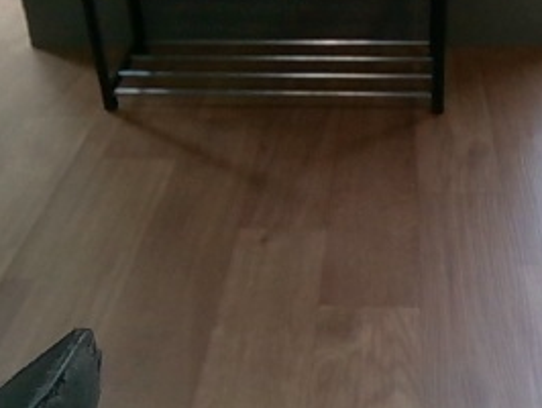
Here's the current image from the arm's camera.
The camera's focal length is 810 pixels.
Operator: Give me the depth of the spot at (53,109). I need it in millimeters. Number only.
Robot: 1230
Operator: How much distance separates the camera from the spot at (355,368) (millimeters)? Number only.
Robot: 778
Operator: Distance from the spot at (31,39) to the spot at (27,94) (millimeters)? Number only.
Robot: 177
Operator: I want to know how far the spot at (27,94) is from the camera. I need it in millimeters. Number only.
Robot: 1277
